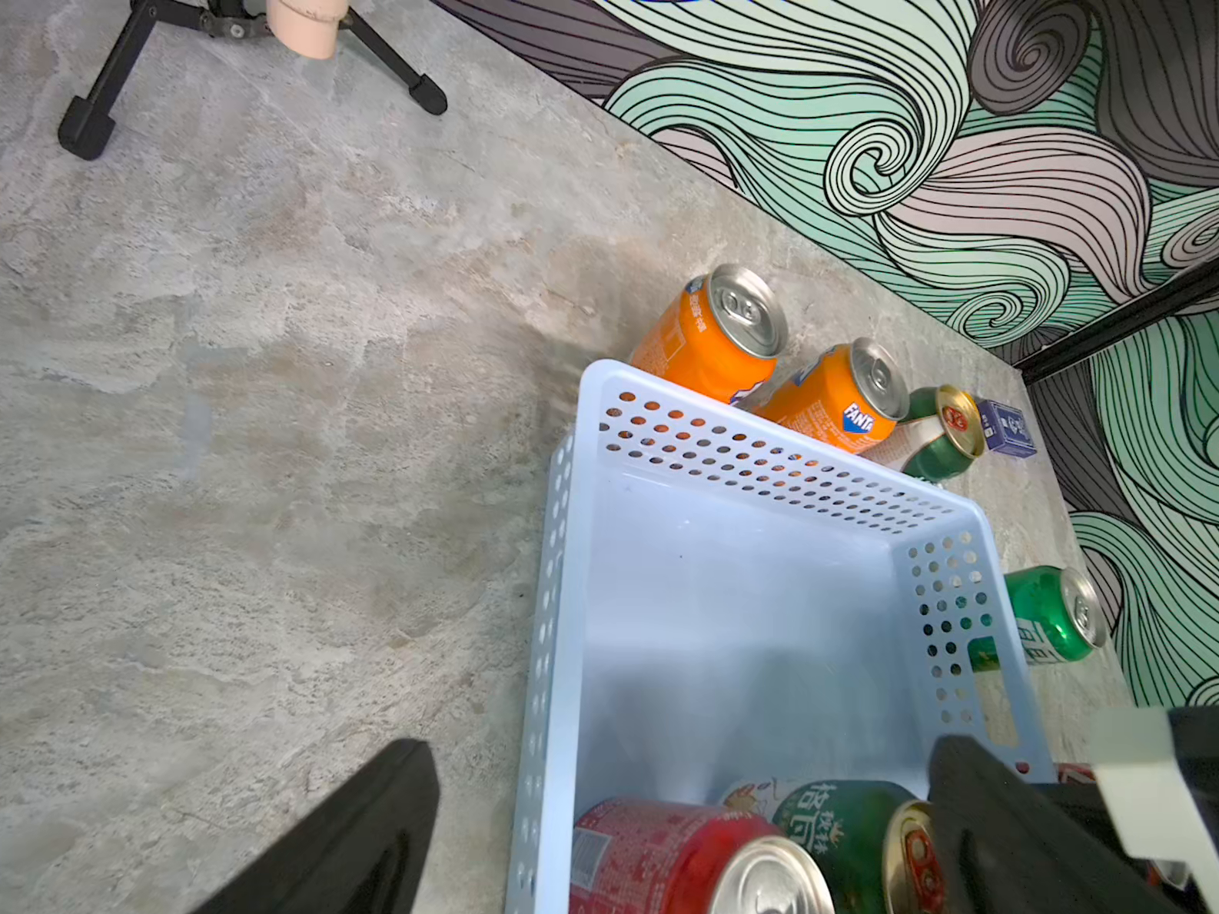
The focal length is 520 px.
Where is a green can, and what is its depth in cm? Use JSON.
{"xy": [933, 447], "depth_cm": 35.7}
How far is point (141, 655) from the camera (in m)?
0.19
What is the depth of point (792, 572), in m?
0.38
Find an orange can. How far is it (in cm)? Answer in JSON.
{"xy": [713, 343], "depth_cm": 26.3}
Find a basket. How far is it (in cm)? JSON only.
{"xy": [764, 581], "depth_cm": 35.8}
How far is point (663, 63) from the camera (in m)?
0.46
